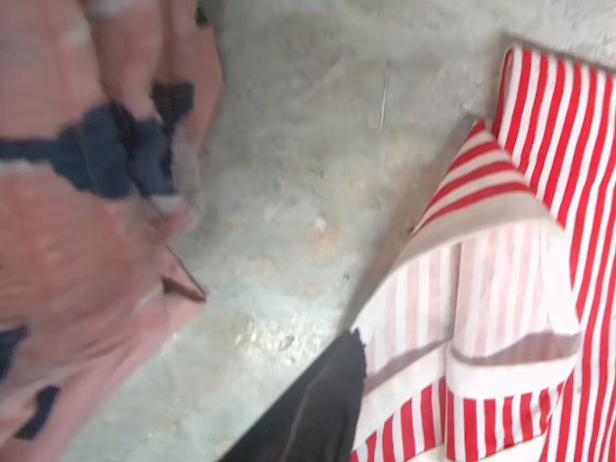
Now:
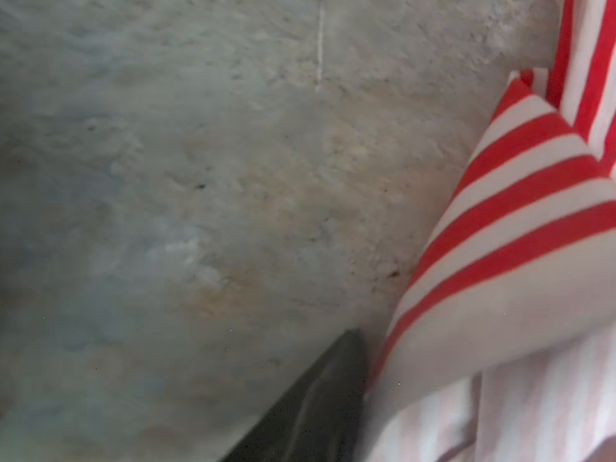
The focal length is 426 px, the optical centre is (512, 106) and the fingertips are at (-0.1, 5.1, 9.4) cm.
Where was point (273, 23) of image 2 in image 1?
[363, 96]
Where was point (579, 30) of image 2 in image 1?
[506, 102]
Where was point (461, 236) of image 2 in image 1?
[445, 193]
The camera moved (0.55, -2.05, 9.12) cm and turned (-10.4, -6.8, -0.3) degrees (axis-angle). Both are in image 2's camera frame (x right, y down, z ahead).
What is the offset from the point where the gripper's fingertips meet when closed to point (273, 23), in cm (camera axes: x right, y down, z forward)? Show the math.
In image 1: (363, 96)
Lens distortion: small
With the camera's turn undone = (363, 96) rotated by (10.4, 6.8, 0.3) degrees = (416, 18)
Shift in x = 416 - 273 = 143 px
Pixels from centre = 416 - 512 = -96 px
Depth = (focal length · move right - pixels from centre · move ahead) / shift = (426 · 0.55 - (-96) · 9.12) / 143 = (234.3 - (-875.52)) / 143 = 1109.82 / 143 = 7.8 cm
Right of the camera = (x - centre x) · depth / focal length = (273 - 512) · 7.8 / 426 = -4.4 cm
Down from the camera = (y - centre y) · depth / focal length = (23 - 106) · 7.8 / 426 = -1.5 cm
Offset = (right, down, depth) - fingertips = (-4.4, -1.5, 7.8) - (-0.1, 5.1, 9.4) = (-4.3, -6.6, -1.6) cm
Between the fingers? no
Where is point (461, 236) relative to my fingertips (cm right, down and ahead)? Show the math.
In image 1: (445, 193)
Lens distortion: small
With the camera's turn undone = (445, 193) rotated by (10.4, 6.8, 0.3) degrees = (497, 114)
Shift in y = 114 - 236 = -122 px
Pixels from centre = 114 - 106 = 8 px
Depth = (focal length · move down - pixels from centre · move ahead) / shift = (426 · (-2.05) - 8 · 9.12) / (-122) = (-873.3 - 72.96) / (-122) = -946.26 / (-122) = 7.8 cm
Right of the camera ≈ -0.9 cm
Down from the camera ≈ 2.2 cm
Offset = (right, down, depth) - fingertips = (-0.9, 2.2, 7.8) - (-0.1, 5.1, 9.4) = (-0.8, -2.9, -1.6) cm
Between the fingers? no
